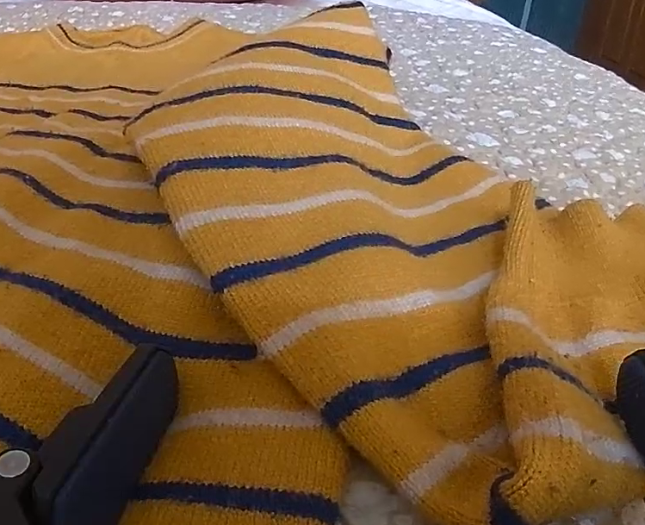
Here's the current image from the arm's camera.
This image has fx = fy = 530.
Find the depth of the round bed near (x=625, y=138).
about 33.0 cm
Find the depth of the spot at (x=453, y=311).
about 16.9 cm
Find the depth of the spot at (x=442, y=179).
about 23.7 cm
Find the depth of the spot at (x=535, y=24).
about 291.0 cm
Find the depth of the spot at (x=61, y=446).
about 8.3 cm
Find the depth of the spot at (x=352, y=473).
about 14.7 cm
depth from camera for the spot at (x=596, y=502)
about 11.1 cm
